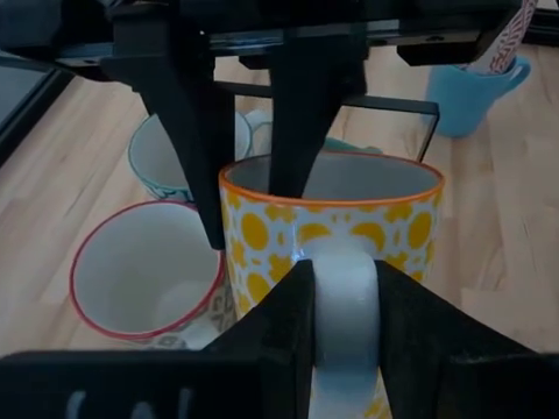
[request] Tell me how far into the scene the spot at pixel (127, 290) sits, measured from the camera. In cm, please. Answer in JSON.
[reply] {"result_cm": 24.7}
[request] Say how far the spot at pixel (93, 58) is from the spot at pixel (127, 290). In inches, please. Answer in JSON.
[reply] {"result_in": 5.7}
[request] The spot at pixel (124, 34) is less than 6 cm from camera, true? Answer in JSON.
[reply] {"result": false}
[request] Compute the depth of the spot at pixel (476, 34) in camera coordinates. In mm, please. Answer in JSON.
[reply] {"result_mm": 124}
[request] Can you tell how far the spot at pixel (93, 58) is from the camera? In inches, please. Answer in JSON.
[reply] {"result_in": 6.1}
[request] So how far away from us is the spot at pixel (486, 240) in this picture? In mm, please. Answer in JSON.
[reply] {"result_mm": 380}
